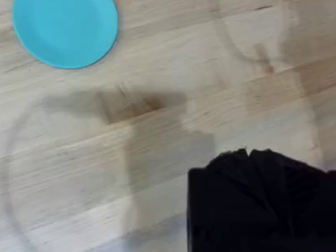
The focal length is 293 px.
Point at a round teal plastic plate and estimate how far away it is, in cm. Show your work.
Pixel: (64, 25)
Edge pixels: (13, 28), (117, 28)
Size in the image = 117 - 13 = 104 px
Actual size ~ 11.4 cm
Distance from the camera = focal length * actual size / size in the image = 293 * 11.4 / 104 = 32.1 cm
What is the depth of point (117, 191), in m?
0.36
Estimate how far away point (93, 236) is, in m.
0.36
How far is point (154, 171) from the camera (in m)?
0.37
